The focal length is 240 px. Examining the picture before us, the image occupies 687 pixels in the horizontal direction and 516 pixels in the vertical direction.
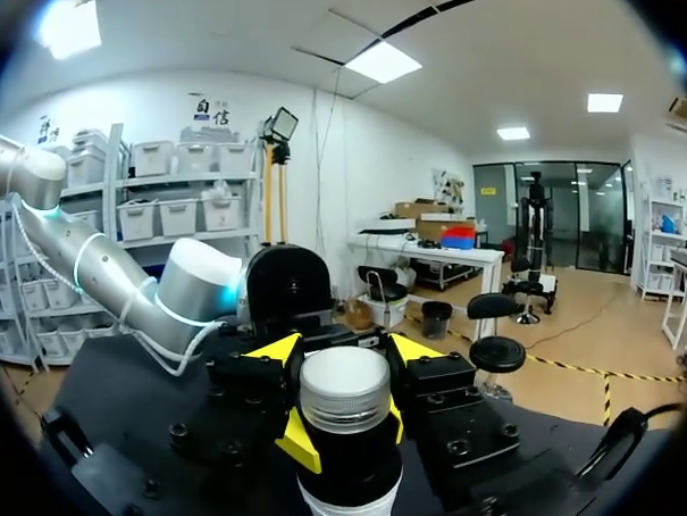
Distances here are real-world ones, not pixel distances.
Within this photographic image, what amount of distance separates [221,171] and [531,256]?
3.149 metres

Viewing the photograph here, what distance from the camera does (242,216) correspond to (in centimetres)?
183.2

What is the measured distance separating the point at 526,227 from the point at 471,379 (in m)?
3.001

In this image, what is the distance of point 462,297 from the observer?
2635 mm

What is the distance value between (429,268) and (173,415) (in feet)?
10.144

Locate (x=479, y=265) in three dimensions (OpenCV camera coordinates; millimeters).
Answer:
(941, 51, 1465)

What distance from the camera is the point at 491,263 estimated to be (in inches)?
55.08

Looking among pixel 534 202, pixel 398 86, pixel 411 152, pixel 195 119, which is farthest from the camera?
pixel 411 152

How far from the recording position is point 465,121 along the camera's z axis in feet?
9.605

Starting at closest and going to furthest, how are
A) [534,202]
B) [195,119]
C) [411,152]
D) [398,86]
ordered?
[195,119]
[534,202]
[398,86]
[411,152]

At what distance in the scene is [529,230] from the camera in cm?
212.5

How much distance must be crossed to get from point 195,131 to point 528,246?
366.7 cm

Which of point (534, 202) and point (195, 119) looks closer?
point (195, 119)

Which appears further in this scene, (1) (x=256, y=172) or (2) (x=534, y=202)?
(2) (x=534, y=202)

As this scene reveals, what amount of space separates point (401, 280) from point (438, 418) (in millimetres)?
2597

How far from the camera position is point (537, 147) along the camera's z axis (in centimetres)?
315.8

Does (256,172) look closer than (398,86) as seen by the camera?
Yes

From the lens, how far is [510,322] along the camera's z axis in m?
1.882

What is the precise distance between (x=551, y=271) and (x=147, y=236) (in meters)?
3.819

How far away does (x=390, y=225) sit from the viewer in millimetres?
2192

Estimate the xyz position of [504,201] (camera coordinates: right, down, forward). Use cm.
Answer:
(339.2, -118.9, 411.9)

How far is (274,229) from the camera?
84.91 inches

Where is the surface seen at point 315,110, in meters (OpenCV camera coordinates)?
(-0.324, -1.636, 2.295)
